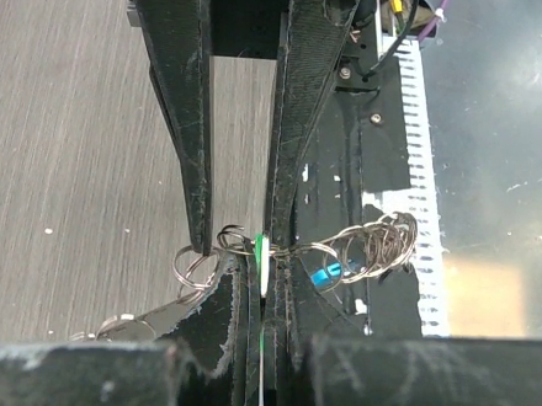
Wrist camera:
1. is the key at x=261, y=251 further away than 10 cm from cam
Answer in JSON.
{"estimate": true}
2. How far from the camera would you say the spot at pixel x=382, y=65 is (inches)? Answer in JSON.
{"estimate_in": 18.5}
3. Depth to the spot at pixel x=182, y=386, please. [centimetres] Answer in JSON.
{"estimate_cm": 4.0}
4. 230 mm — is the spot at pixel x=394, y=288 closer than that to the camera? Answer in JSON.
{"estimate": false}
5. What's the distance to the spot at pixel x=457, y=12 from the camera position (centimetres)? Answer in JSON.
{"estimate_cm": 51.8}
